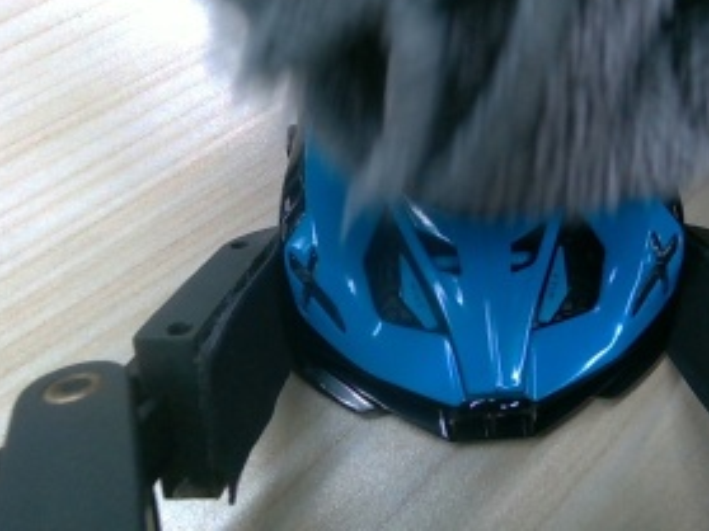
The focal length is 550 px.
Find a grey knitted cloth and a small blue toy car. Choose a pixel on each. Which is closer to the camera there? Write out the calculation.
Grey knitted cloth: at (512, 69), depth ~ 4.4 cm
Small blue toy car: at (468, 321), depth ~ 7.8 cm
Compare the depths: 4.4 < 7.8
Answer: grey knitted cloth
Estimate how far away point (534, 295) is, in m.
0.079
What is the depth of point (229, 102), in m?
0.135
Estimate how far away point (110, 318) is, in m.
0.108
